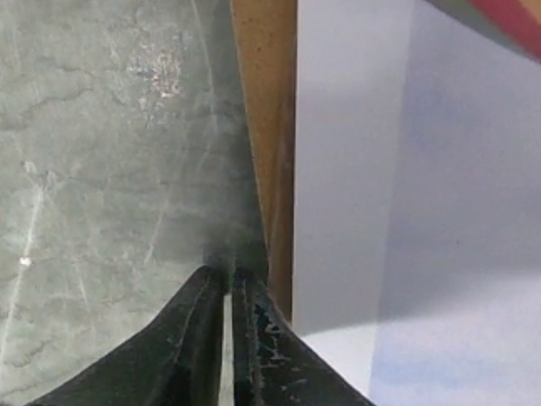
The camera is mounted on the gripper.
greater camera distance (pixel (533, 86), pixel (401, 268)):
Pixel (401, 268)
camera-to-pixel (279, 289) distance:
0.148 meters
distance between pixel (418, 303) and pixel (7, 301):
0.090 meters
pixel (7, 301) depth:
0.160 meters
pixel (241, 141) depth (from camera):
0.130 meters
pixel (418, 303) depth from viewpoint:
0.147 meters
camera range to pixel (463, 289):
0.144 meters
